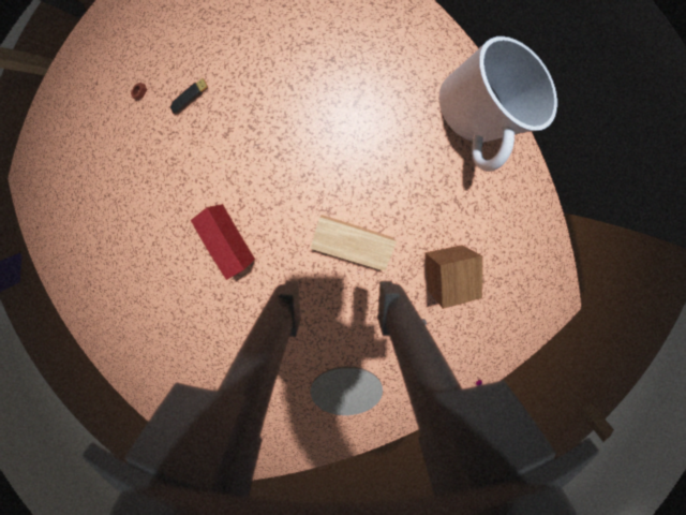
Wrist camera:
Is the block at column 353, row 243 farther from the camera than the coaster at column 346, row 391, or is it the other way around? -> The coaster is further.
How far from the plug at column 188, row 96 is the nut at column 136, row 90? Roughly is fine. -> Just about 4 inches.
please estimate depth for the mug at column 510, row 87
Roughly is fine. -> 7 inches, roughly.
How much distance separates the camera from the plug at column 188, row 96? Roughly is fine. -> I'd estimate 8 inches.
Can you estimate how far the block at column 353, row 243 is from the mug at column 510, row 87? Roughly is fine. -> Roughly 9 inches.
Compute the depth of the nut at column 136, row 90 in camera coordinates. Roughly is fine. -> The nut at column 136, row 90 sits about 7 inches away.
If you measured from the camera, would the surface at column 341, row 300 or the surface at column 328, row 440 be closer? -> Going with the surface at column 341, row 300.
